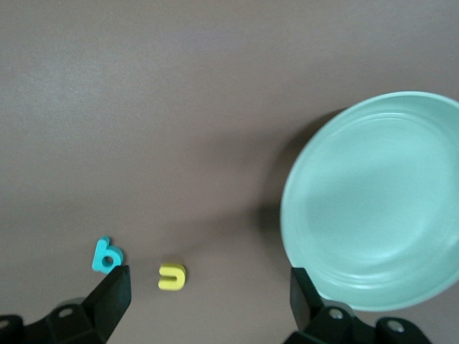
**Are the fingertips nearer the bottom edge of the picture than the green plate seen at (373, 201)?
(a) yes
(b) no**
a

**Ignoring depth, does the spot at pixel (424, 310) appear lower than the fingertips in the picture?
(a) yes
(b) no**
a

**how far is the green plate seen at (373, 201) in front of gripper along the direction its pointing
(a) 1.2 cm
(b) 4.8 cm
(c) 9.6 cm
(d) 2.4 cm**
c

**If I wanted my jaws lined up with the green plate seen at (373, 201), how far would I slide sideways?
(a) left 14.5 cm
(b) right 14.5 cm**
b

